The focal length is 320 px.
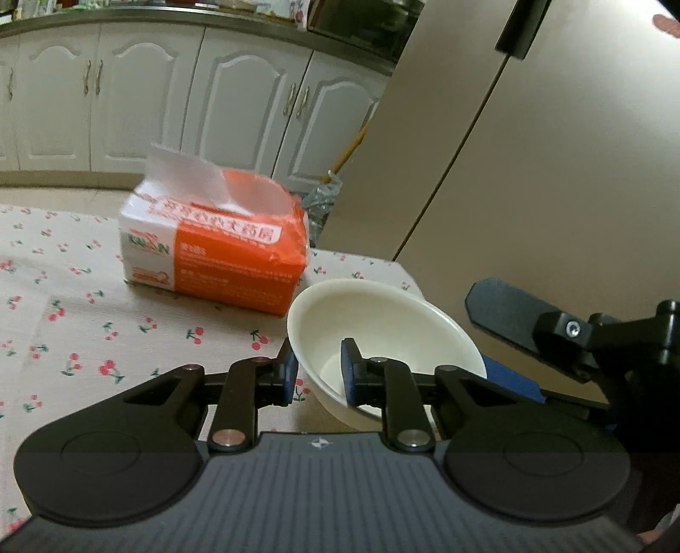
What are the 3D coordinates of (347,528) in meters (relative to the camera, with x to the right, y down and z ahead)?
(0.004, 0.042, 0.038)

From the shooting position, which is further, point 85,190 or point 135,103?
point 85,190

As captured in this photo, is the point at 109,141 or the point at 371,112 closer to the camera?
the point at 109,141

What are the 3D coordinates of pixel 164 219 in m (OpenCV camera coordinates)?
(-0.105, -0.033, 0.185)

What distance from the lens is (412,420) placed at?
6.6 centimetres

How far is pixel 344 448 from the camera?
0.058 m

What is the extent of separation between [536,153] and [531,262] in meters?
0.157

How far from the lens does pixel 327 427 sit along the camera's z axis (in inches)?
7.78

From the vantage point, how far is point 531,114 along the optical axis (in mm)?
355

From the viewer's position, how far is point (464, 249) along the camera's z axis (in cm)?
48.9

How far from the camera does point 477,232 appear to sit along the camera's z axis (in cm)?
46.6

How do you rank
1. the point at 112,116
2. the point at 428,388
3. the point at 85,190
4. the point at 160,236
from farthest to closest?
1. the point at 85,190
2. the point at 112,116
3. the point at 160,236
4. the point at 428,388

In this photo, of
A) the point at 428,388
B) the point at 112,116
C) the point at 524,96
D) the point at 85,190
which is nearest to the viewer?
the point at 428,388

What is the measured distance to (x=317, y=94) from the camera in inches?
38.42

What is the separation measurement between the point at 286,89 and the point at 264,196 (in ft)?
2.921

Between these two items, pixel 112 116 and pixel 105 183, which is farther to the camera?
pixel 105 183

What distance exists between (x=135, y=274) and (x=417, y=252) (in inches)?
20.22

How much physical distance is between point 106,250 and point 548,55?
62.3 centimetres

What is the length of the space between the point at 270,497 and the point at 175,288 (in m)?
0.200

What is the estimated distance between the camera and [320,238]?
40.44 inches

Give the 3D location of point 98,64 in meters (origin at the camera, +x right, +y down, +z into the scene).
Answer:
(-0.717, -0.652, 0.635)

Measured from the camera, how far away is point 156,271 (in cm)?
20.2

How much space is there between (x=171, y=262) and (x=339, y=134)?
1.059 m
